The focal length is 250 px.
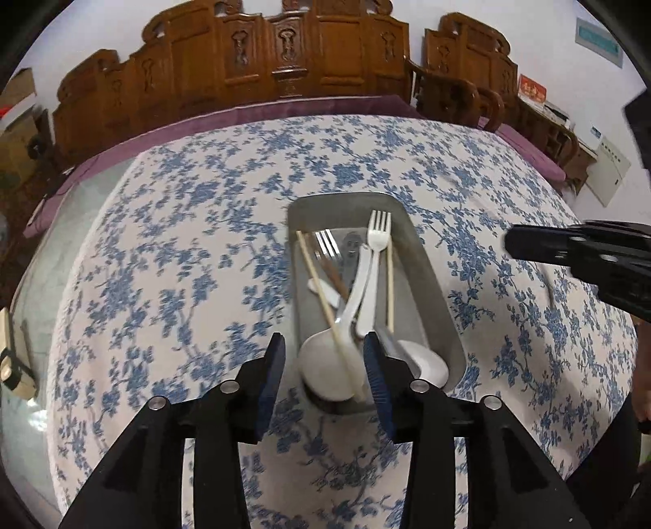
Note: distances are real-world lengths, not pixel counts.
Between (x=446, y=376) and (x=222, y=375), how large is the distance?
0.193 meters

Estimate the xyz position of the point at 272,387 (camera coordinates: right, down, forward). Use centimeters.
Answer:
(-2.1, 4.5, 9.3)

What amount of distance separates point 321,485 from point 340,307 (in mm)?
159

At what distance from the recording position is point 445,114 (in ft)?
2.376

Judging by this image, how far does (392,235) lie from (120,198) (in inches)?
19.65

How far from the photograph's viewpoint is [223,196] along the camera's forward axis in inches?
13.29

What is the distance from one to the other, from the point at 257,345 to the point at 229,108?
112.7 centimetres

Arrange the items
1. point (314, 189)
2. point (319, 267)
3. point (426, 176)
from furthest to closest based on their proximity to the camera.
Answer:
point (426, 176), point (314, 189), point (319, 267)

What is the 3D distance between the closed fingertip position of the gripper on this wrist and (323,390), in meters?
0.052

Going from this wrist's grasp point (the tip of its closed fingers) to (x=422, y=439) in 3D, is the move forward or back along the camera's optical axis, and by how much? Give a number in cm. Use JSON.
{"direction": "back", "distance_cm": 7.4}

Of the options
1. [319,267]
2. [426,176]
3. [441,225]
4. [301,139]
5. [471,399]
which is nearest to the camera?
[471,399]

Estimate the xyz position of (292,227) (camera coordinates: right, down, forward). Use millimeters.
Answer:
(-34, -51, 254)

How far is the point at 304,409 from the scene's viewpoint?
0.612 feet

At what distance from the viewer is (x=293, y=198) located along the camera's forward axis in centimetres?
33.1

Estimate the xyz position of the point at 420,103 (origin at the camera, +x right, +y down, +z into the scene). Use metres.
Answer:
(0.428, -0.776, 0.860)

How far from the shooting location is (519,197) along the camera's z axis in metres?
0.373

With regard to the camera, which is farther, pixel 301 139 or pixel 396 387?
pixel 301 139

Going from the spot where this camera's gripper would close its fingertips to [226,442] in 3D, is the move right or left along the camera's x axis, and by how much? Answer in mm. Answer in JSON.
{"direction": "left", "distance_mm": 27}

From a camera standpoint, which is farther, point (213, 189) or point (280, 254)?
point (213, 189)

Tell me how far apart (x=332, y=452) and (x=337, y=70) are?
131.7cm

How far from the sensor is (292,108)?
0.843 m

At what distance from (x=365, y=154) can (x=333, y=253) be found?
24.8 centimetres

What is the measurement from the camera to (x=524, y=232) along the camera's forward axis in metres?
0.107

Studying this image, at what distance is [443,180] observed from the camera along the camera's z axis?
1.229 ft

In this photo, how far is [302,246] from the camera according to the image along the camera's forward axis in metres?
0.265

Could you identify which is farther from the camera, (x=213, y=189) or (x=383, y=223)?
(x=213, y=189)

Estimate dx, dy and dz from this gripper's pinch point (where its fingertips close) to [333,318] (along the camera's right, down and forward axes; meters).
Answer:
(0.008, 0.003, 0.096)
